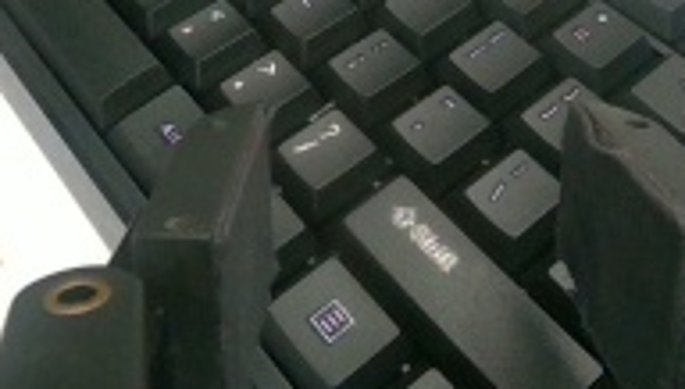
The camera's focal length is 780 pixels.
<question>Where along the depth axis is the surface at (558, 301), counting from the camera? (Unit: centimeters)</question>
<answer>approximately 12.5cm</answer>
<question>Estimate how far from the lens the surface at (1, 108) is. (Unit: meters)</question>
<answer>approximately 0.173m</answer>
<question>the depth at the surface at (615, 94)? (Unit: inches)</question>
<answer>approximately 5.7in</answer>
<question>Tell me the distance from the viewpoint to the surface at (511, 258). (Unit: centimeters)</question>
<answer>approximately 12.9cm</answer>
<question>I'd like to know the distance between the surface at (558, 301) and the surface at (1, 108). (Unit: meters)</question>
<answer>approximately 0.125m</answer>
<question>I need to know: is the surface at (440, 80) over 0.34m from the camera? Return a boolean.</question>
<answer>false</answer>
